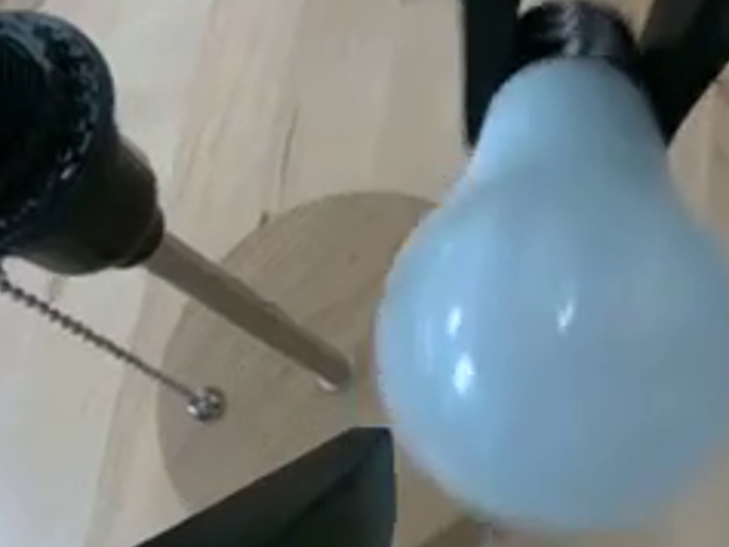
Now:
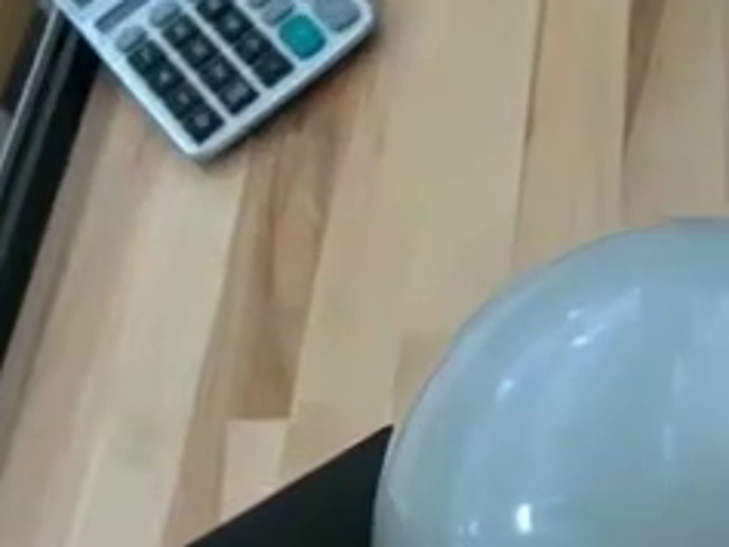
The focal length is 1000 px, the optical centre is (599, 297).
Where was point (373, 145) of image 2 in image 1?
out of view
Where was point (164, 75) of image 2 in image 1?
out of view
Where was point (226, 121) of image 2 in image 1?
out of view
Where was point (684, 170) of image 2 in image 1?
out of view
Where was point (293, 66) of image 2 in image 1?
out of view
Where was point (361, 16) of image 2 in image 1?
out of view
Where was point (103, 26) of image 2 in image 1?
out of view
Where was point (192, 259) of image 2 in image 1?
out of view
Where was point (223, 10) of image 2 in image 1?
out of view
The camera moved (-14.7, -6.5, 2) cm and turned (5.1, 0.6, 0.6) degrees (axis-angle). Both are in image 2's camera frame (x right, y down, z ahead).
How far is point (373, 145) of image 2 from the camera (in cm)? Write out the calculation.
Same point in image 1: out of view, so can't triangulate
Estimated depth ≈ 48.3 cm
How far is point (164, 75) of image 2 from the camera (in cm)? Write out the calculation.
Same point in image 1: out of view, so can't triangulate
Estimated depth ≈ 49.9 cm
